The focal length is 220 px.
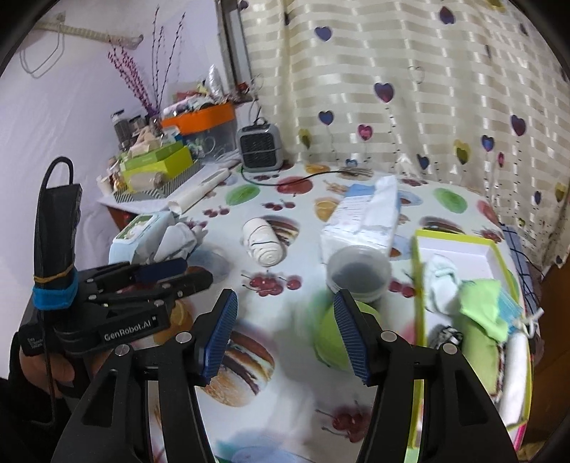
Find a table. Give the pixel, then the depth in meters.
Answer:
(271,420), 0.153 meters

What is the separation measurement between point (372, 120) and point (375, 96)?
79 mm

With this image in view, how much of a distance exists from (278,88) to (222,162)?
0.34 metres

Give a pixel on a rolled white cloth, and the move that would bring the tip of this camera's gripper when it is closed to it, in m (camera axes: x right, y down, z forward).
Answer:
(264,244), offset (-0.026, -0.029, 0.158)

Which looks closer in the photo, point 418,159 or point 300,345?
point 300,345

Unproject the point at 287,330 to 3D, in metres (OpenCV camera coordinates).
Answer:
(0.004, 0.103, 0.232)

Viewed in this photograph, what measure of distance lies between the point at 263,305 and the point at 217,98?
31.27 inches

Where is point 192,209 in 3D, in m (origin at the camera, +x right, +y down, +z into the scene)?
(-0.215, -0.069, 0.487)

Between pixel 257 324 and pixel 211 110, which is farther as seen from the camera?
pixel 211 110

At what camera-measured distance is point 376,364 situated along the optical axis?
0.07 metres

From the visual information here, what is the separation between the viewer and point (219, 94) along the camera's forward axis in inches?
27.50

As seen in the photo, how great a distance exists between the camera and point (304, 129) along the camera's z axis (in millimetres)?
636

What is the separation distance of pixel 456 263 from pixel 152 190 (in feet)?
2.50

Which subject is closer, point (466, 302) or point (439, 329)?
point (466, 302)

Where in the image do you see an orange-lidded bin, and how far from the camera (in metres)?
(203,119), 0.653 metres

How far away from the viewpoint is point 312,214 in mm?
397

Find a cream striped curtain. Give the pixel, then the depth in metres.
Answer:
(410,89), 0.416 metres

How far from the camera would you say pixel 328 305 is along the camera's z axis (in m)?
0.25

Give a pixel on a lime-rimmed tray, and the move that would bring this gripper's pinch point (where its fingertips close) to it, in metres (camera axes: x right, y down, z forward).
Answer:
(419, 285), offset (0.159, 0.019, 0.091)

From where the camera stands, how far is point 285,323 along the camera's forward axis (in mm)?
240

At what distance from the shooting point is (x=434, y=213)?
35.3 centimetres

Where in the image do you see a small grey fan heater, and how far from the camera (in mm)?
(262, 148), 549 mm

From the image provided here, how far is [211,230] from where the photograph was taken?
1.337 ft
